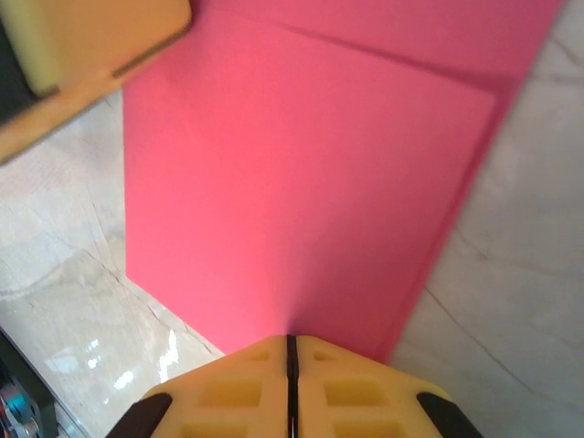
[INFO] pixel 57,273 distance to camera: 175 millimetres.
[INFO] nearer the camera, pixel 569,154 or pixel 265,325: Pixel 569,154.
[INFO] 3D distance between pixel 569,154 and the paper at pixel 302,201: 46 millimetres.
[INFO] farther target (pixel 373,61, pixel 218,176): Pixel 218,176.
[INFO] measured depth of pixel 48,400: 251 millimetres.
